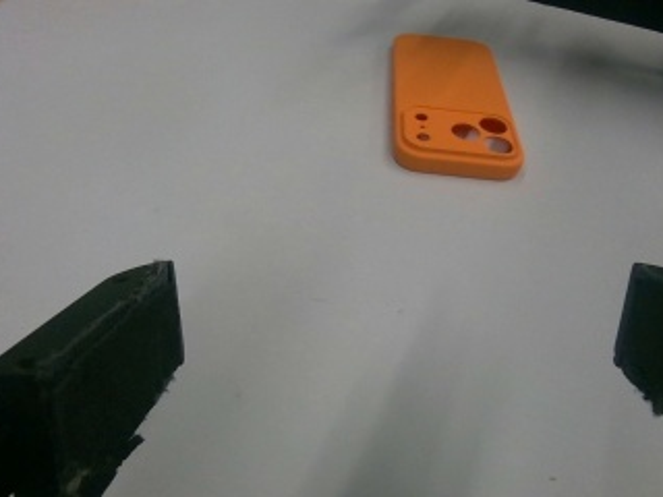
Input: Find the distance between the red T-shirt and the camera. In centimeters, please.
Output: I can't tell, because I don't see any red T-shirt.
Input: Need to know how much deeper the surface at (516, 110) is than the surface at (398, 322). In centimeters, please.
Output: ~11.2 cm.
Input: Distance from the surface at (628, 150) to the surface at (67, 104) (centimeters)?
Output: ~35.0 cm.
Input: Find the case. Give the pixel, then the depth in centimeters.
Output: (452, 106), 27.5 cm
